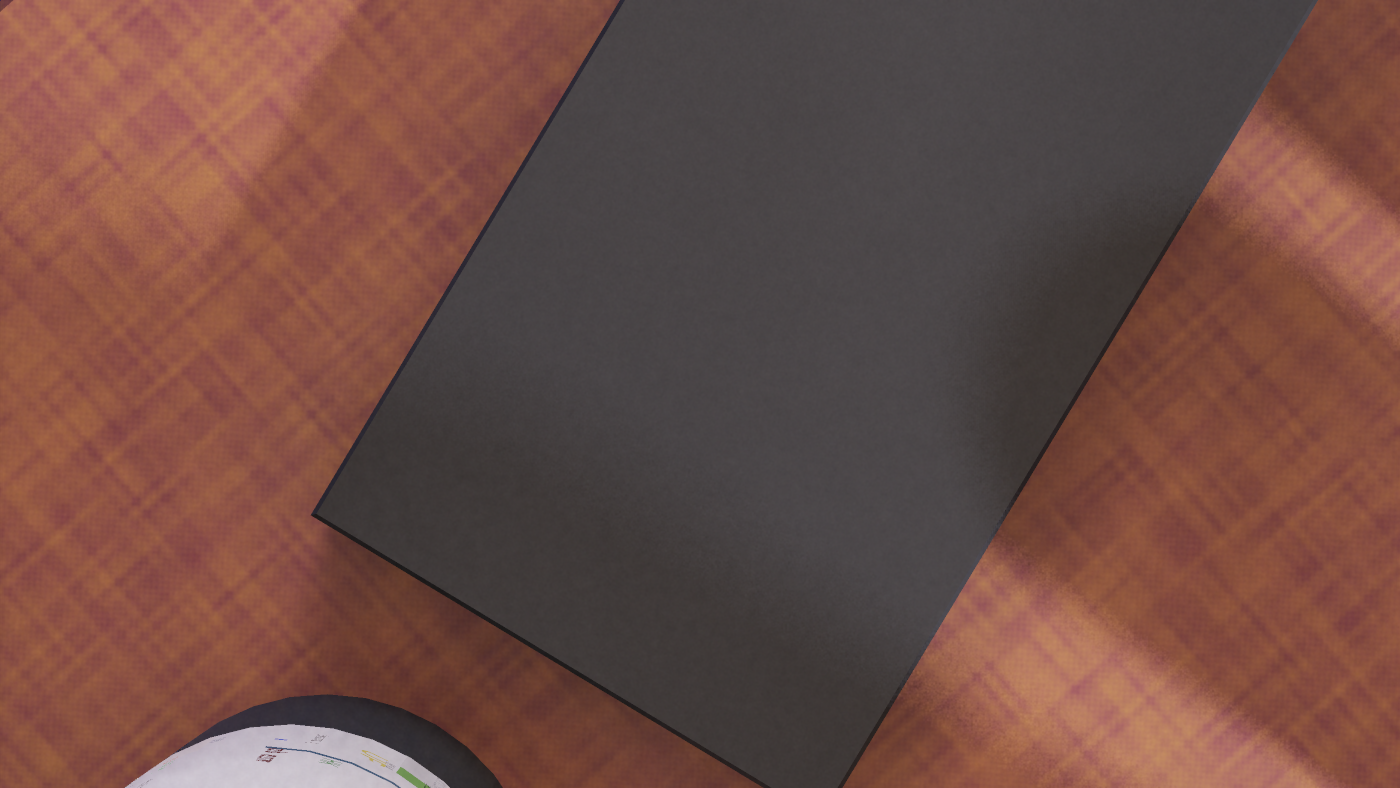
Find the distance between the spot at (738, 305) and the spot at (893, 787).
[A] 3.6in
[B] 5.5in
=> [A]
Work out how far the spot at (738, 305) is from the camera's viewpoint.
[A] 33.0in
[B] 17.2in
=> [B]
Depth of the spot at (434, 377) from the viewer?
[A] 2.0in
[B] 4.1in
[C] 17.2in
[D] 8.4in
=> [C]
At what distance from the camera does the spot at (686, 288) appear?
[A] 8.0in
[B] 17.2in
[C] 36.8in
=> [B]
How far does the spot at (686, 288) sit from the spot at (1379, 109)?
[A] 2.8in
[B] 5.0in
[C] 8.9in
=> [B]
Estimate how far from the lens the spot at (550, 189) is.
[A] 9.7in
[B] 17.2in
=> [B]
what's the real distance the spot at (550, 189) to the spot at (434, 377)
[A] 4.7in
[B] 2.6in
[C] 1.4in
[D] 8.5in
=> [C]
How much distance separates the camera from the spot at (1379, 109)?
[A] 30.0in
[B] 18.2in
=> [B]
